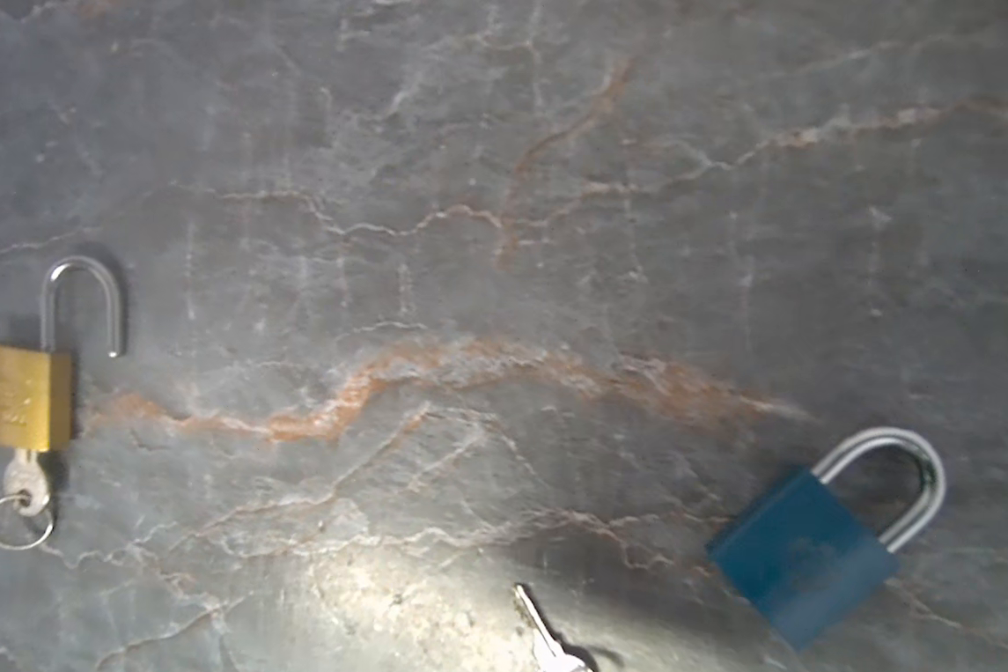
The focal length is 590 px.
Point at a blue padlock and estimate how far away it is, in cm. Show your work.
Pixel: (797, 550)
Endpoints: (750, 601), (931, 446)
Size in the image = sqrt((931 - 750)^2 + (601 - 446)^2) = 238 px
Actual size: about 4.2 cm
Depth = focal length * actual size / size in the image = 590 * 4.2 / 238 = 10.4 cm
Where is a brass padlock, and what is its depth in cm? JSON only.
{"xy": [22, 388], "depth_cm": 15.1}
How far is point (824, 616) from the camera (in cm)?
11.3
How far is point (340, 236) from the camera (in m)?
0.137
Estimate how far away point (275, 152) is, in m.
0.139
